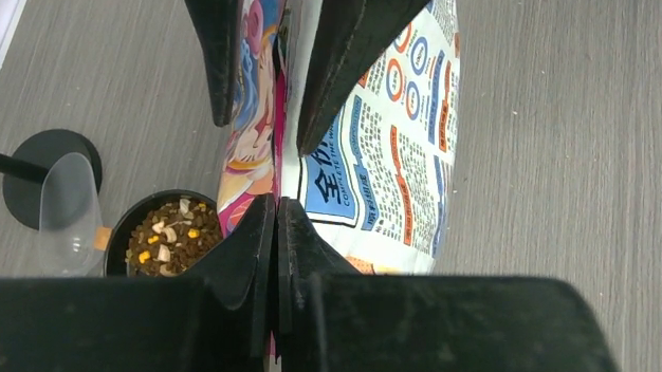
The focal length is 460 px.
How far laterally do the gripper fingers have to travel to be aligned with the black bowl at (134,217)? 13.2 centimeters to the left
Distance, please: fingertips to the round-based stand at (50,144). 42.1 centimeters
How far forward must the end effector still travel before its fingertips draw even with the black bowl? 14.1 centimeters
